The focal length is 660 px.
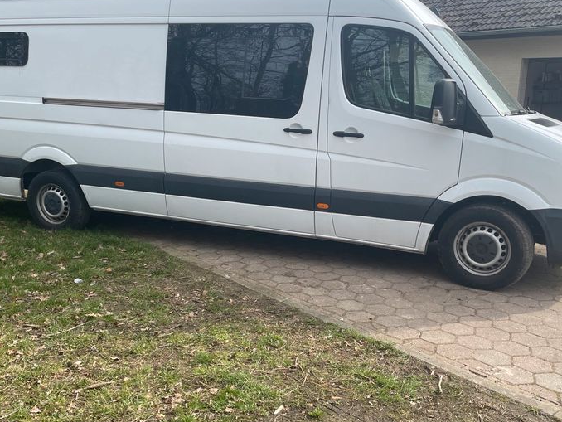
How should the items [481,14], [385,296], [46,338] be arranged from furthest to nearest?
[481,14] > [385,296] > [46,338]

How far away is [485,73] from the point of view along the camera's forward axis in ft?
19.9

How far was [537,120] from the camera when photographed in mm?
5906

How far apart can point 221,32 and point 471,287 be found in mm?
3340

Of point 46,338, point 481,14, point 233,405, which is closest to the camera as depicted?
point 233,405

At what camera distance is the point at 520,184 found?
17.9 feet

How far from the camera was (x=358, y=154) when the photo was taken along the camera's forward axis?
19.3 feet

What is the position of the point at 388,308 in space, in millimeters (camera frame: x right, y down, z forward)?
(861, 779, 5247)

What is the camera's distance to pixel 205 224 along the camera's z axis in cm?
682

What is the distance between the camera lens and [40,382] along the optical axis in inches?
150

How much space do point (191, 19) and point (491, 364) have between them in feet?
14.1

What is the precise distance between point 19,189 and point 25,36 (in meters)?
1.68

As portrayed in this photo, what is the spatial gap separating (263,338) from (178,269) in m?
1.79

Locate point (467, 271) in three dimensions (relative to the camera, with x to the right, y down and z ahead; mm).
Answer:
(1628, 528, 5722)

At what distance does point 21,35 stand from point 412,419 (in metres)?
5.96

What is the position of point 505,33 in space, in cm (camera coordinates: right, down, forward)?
(503, -398, 1498)

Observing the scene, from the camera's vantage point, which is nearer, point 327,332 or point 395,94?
point 327,332

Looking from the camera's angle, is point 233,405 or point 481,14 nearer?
point 233,405

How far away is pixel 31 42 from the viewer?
7.13 metres

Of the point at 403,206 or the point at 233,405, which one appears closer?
the point at 233,405

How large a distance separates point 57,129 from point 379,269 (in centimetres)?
373

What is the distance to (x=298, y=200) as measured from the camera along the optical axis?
6133 millimetres

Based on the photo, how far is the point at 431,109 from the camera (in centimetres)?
557
